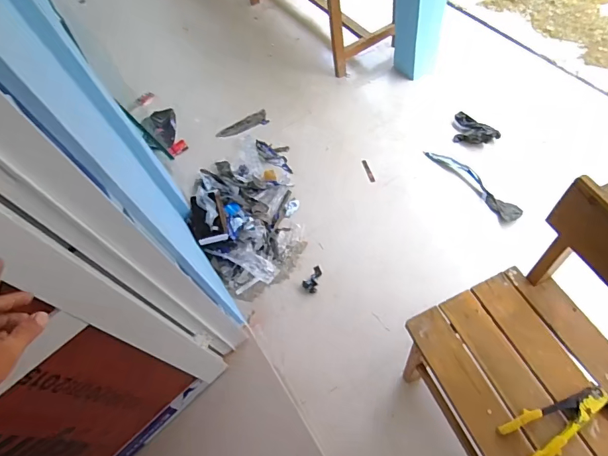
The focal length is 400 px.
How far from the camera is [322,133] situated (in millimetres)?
1989

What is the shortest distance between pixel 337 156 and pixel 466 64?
3.500 feet

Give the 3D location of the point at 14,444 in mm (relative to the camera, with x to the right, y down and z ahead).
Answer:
(-599, 449, 898)

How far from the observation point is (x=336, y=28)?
6.335ft

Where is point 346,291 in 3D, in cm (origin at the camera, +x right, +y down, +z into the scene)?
(16.4, 23.6, 149.9)

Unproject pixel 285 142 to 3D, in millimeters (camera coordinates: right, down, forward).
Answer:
(-84, -419, 1960)

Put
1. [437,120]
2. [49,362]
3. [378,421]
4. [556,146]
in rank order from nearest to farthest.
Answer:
[49,362] → [378,421] → [556,146] → [437,120]

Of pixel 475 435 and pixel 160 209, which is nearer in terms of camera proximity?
pixel 475 435

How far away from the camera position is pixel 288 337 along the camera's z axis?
58.59 inches

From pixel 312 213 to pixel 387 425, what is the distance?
862 mm

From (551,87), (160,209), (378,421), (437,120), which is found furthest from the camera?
(551,87)

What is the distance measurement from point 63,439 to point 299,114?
1.61 metres

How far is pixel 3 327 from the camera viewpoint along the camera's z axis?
1.715ft

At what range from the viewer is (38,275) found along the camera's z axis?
0.74 meters

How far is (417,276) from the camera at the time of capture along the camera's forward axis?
1.48 m

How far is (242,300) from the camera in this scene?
1.56 meters

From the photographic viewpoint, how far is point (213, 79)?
229.2 cm

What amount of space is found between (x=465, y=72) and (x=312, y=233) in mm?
1356

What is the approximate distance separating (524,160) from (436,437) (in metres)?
1.18

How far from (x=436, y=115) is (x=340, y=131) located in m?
0.48

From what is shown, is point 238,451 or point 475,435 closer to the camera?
point 475,435

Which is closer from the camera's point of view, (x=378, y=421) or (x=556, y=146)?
(x=378, y=421)

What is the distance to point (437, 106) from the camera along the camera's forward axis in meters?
1.95
